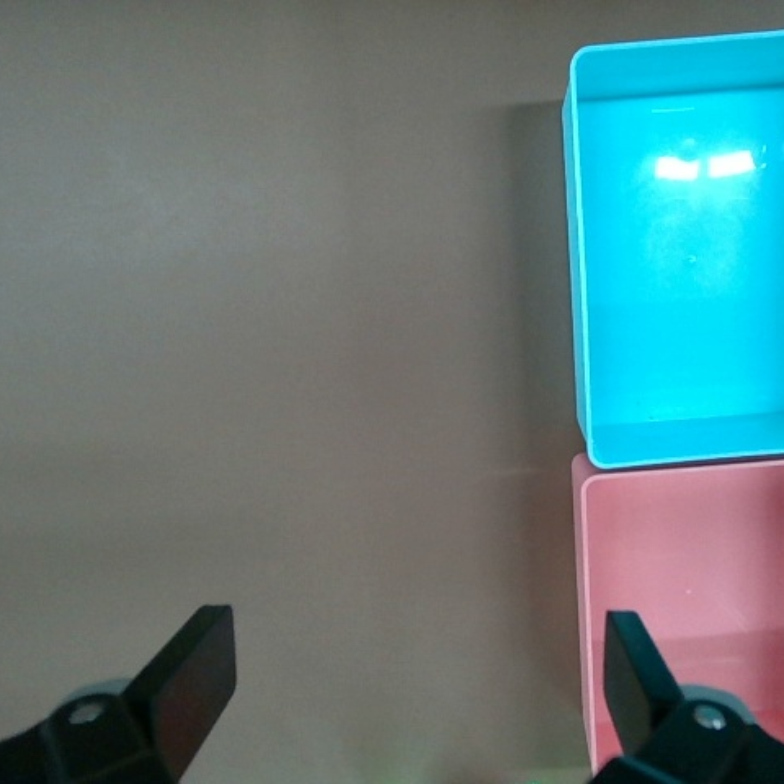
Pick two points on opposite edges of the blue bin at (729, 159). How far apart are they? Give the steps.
True size ≈ 31.8 cm
Edges: (728, 36), (749, 455)
Size in pixels = √((749 − 728)² + (455 − 36)²) = 420 px
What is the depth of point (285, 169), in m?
0.563
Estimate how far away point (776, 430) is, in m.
0.561
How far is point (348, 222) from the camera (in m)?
0.572
